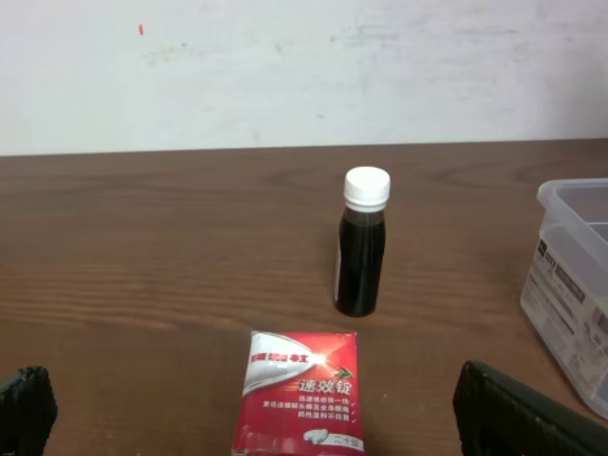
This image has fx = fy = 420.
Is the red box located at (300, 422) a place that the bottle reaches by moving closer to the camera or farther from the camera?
closer

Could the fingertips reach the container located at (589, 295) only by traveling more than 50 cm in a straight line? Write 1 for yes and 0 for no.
0

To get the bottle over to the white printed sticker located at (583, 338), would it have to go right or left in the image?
right

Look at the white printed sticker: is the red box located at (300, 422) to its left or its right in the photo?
left

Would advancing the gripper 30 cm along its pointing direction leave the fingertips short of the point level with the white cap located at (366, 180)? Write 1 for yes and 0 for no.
0

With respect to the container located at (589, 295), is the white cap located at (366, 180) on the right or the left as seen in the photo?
left

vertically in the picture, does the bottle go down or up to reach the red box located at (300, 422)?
down

